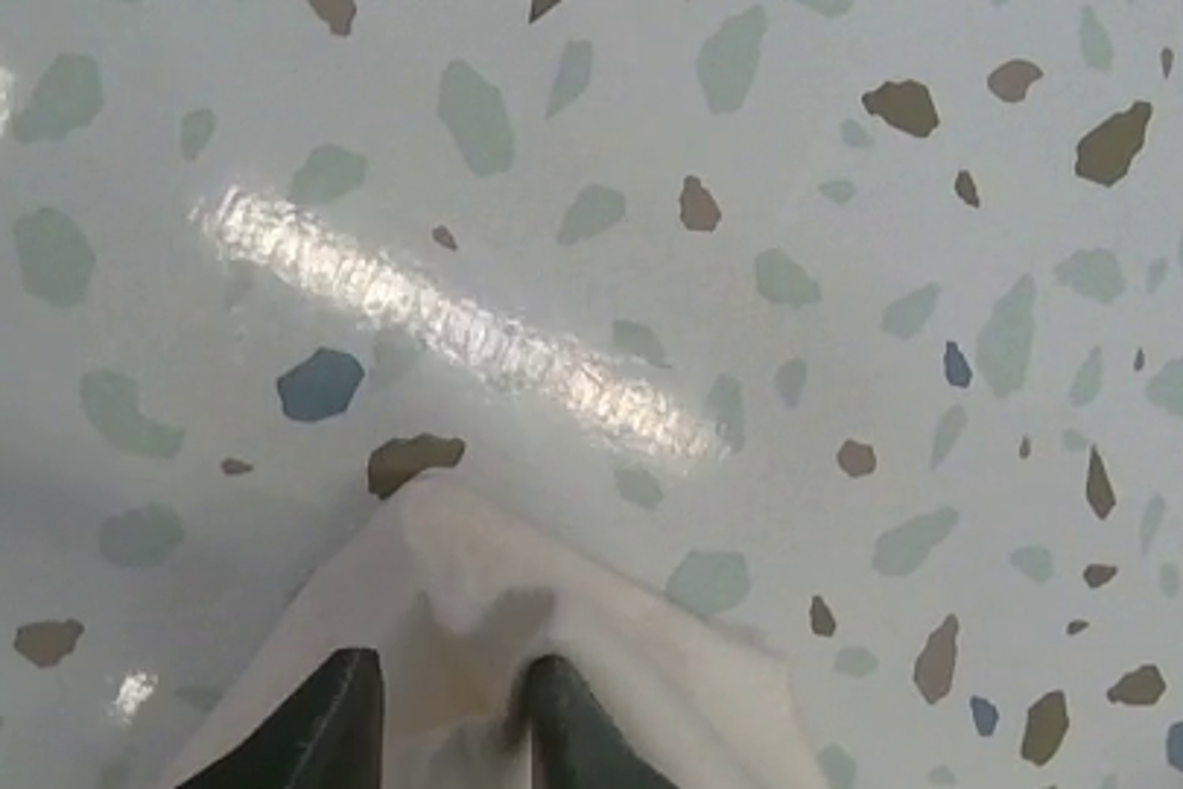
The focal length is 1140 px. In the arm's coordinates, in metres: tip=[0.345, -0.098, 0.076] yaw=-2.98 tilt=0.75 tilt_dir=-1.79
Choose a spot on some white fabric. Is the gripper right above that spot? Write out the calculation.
White fabric: at (460, 591)
Where the gripper would land: (352, 576)
Gap right in the picture ≈ 0.019 m
Gap up in the picture ≈ -0.003 m
Picture right, in the arm's axes = (cos(yaw), sin(yaw)) = (cos(-2.98), sin(-2.98)) = (-0.987, -0.161)
Picture up, in the arm's axes = (-sin(yaw), cos(yaw)) = (0.161, -0.987)
Move = gap right × picture right + gap up × picture up = 0.019 × (-0.987, -0.161) + (-0.003) × (0.161, -0.987) = (-0.019, 0.000) m
Goal = tip + move = (0.345, -0.098) + (-0.019, 0.000) = (0.326, -0.098) m
Length of the move = √((-0.019)² + 0.000²) = 0.019 m
Lined up (within 0.02 m)? 0.019 < 0.02, so yes
